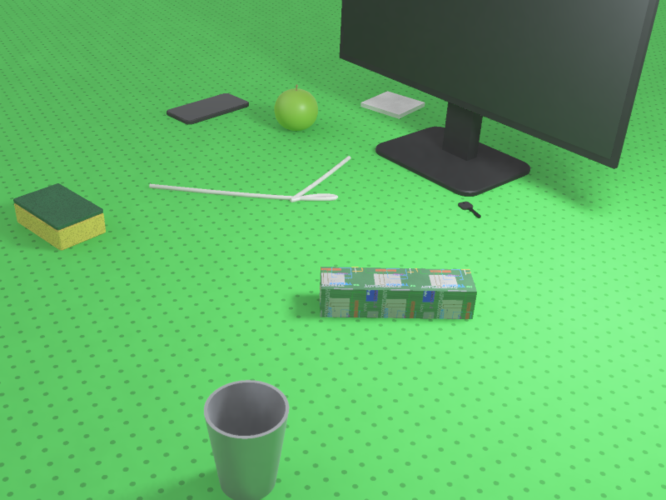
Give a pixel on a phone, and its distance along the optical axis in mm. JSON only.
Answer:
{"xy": [207, 108], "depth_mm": 1458}

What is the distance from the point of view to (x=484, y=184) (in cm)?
123.3

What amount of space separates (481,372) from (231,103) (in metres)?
0.821

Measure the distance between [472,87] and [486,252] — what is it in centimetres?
30.1

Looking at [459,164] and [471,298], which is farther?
[459,164]

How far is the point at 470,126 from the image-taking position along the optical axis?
50.22 inches

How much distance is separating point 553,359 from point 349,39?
0.759 meters

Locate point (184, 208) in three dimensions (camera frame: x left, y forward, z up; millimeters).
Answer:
(214, 1147, 59)

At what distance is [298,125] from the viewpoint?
1.377 meters

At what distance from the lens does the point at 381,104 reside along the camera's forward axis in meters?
1.515

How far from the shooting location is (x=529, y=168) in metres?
1.291

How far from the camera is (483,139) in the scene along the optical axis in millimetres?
1411

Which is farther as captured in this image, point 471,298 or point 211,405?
point 471,298

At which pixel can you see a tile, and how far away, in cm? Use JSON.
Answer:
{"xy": [392, 104], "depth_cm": 151.8}

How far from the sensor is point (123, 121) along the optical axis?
1.413 meters

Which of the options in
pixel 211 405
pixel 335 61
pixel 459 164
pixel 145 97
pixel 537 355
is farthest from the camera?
pixel 335 61

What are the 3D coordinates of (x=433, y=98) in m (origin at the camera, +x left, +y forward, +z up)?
(-0.199, 1.577, 0.299)

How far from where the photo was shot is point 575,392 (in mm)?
839

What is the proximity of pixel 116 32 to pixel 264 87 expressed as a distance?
1.616ft

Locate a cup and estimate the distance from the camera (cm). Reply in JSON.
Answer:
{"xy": [246, 454], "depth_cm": 65.5}
